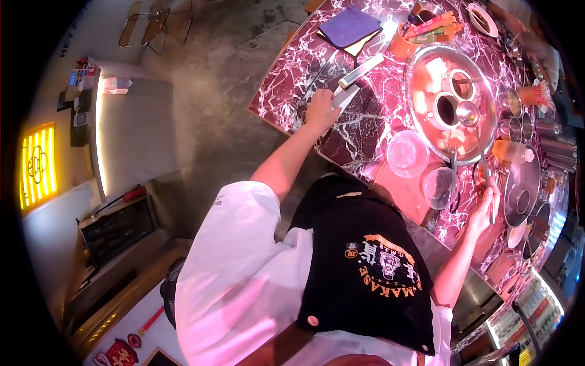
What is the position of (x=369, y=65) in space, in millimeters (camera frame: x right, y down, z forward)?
(178, -348, 438)

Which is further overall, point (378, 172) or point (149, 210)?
point (149, 210)

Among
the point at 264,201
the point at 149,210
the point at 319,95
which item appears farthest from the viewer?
the point at 149,210

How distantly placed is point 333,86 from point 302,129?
20.1 cm

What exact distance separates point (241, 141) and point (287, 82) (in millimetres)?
1013

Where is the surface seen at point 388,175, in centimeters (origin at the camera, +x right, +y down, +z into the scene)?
(26.1, -3.4, 55.8)

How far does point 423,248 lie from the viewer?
4.441 ft

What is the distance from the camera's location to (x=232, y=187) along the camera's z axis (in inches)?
13.94

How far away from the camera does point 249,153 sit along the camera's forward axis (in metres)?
1.45

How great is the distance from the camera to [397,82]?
1.551 feet

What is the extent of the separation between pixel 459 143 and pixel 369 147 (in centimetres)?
37.9

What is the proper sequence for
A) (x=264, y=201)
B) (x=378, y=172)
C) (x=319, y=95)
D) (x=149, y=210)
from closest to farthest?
(x=264, y=201)
(x=319, y=95)
(x=378, y=172)
(x=149, y=210)

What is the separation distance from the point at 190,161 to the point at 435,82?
192.2 centimetres

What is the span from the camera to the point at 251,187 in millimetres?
355

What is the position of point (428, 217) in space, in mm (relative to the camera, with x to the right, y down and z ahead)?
(426, 110, 552)

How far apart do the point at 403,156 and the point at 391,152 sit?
4.3 centimetres

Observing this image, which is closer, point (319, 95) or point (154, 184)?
point (319, 95)

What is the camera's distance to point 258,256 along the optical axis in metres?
0.22

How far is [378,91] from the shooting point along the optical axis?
0.50m

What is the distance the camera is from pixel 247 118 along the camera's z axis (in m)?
1.38

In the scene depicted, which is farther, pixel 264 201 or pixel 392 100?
pixel 392 100

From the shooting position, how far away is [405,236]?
349 mm

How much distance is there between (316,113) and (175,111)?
5.842 feet
